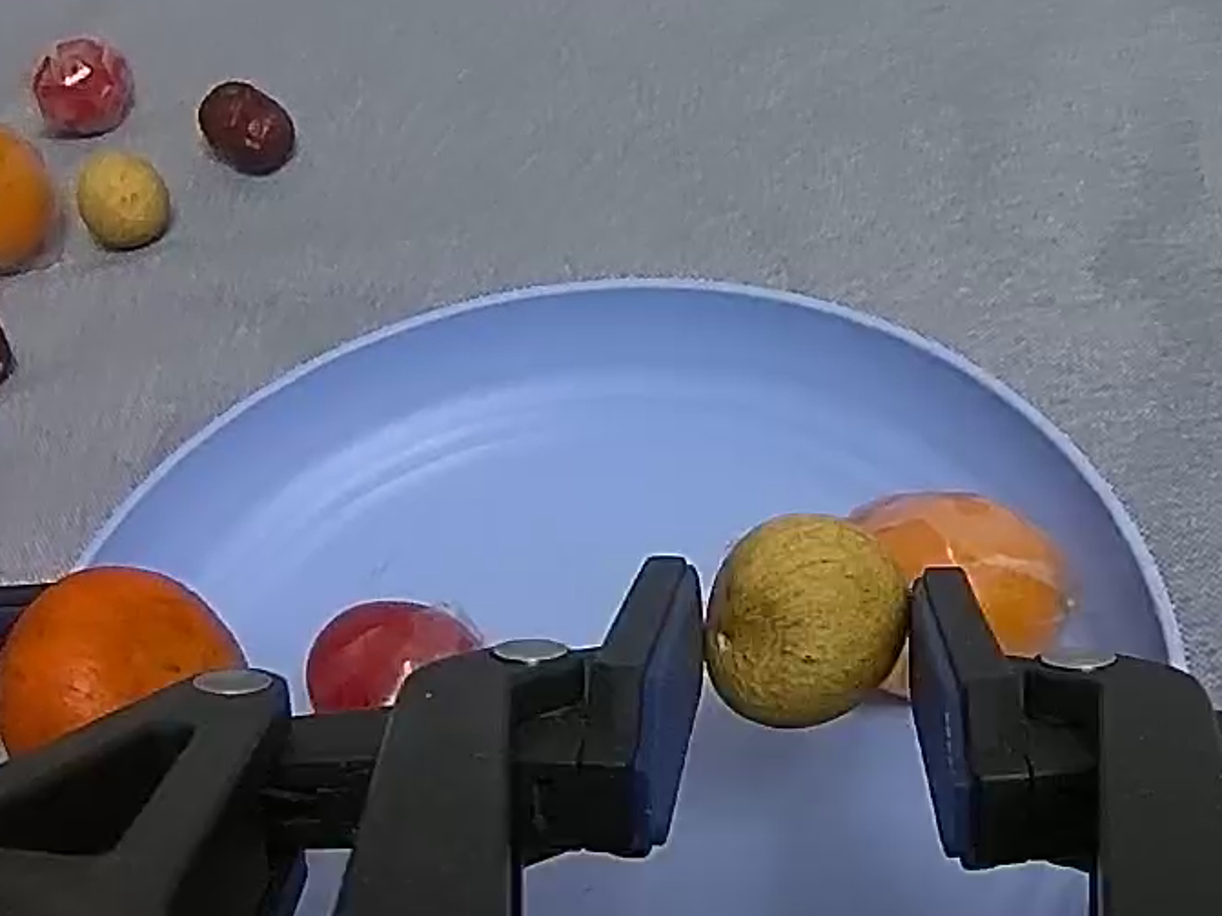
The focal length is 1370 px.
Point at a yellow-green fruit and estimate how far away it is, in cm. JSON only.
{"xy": [804, 605], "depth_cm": 14.0}
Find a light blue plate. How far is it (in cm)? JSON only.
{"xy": [490, 458], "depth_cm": 27.0}
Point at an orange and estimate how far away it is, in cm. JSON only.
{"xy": [106, 638], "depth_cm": 15.7}
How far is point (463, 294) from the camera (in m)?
0.324
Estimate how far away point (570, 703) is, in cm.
10.4
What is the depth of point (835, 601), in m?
0.141
